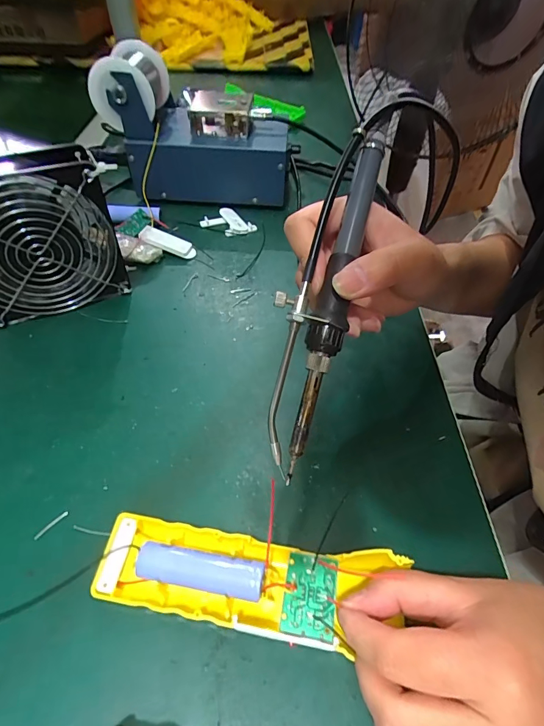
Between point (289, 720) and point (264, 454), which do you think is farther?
point (264, 454)

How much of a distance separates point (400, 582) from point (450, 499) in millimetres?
93

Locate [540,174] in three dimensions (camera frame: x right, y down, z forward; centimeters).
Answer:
(17.9, -12.5, 26.3)

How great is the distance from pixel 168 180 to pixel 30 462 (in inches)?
13.18

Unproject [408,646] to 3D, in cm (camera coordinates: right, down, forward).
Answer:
(5.4, 11.2, 15.6)

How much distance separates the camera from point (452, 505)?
26.1 cm

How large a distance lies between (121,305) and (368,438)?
0.25 metres

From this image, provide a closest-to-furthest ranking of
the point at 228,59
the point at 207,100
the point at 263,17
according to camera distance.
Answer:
the point at 207,100
the point at 228,59
the point at 263,17

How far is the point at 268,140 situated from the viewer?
16.90 inches

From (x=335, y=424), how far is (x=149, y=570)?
15.3 cm

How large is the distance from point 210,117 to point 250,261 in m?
0.17

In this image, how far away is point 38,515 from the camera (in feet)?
0.80

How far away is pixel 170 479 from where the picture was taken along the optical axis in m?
0.26

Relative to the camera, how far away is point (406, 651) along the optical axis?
0.15 metres

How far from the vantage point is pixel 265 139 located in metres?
0.43

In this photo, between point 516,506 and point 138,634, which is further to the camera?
point 516,506

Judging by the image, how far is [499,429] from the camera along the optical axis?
1.133 ft

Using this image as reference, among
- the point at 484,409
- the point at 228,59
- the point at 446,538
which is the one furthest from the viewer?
the point at 228,59

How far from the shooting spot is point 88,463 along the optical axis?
0.876 feet

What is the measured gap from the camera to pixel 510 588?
7.37 inches

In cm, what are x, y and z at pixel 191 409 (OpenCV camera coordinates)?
(-6.1, 3.5, 29.8)

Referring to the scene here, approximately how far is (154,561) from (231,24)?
97.1 cm

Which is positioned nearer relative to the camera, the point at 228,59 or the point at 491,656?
the point at 491,656
